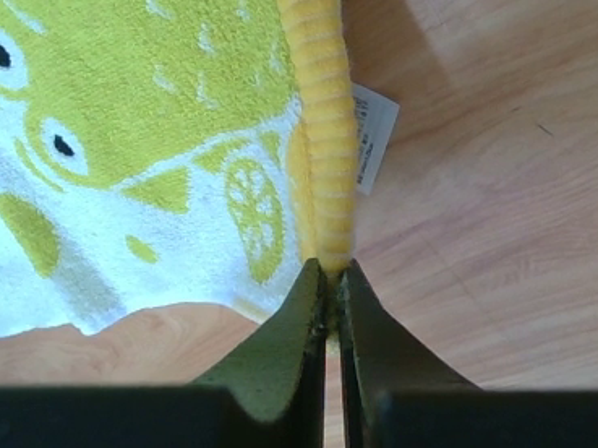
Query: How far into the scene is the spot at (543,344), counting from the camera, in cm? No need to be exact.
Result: approximately 18 centimeters
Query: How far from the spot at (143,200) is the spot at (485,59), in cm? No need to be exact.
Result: approximately 13 centimeters
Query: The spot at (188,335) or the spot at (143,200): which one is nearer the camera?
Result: the spot at (143,200)
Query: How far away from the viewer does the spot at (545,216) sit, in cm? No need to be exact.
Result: approximately 15 centimeters
